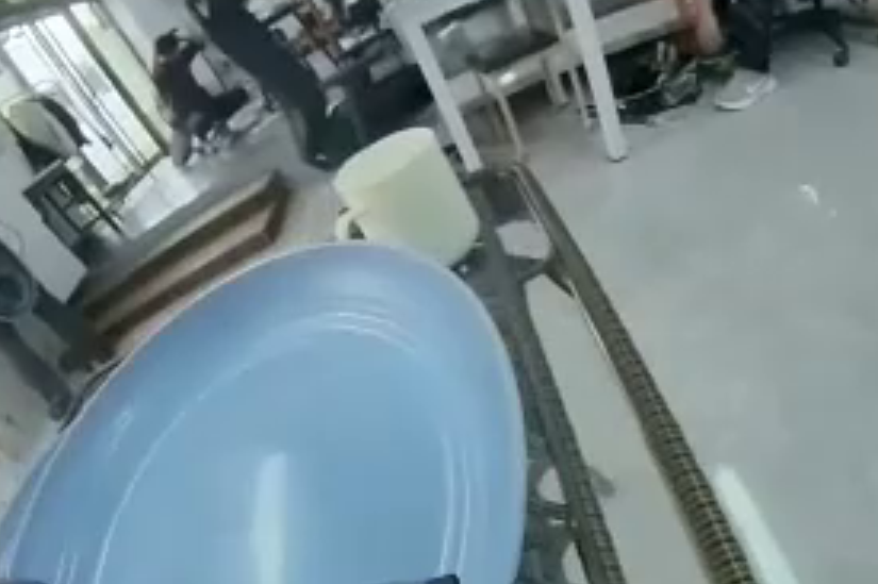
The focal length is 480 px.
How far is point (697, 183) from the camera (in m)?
1.401
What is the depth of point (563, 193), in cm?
161.8
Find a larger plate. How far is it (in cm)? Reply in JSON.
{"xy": [269, 473], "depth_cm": 16.7}
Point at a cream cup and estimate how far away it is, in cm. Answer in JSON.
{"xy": [407, 193], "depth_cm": 32.6}
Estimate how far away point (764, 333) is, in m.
1.005
